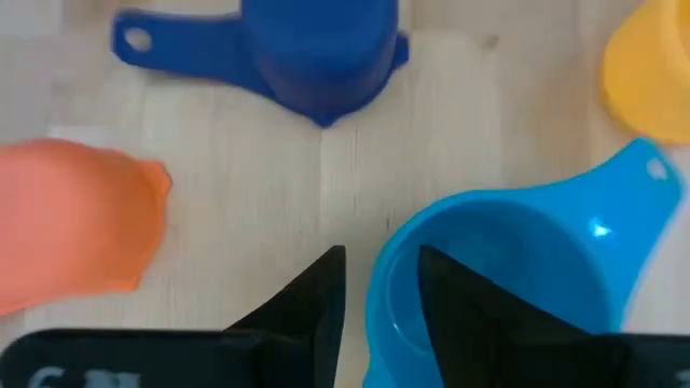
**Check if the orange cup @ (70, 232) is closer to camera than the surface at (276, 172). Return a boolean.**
True

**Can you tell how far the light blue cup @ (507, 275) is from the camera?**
0.145m.

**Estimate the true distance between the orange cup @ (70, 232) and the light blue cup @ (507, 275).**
0.175m.

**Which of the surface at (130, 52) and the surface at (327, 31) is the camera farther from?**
The surface at (130, 52).

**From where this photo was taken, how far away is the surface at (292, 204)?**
0.174m.

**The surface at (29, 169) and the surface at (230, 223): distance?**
0.079m.

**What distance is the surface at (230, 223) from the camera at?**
0.172m.

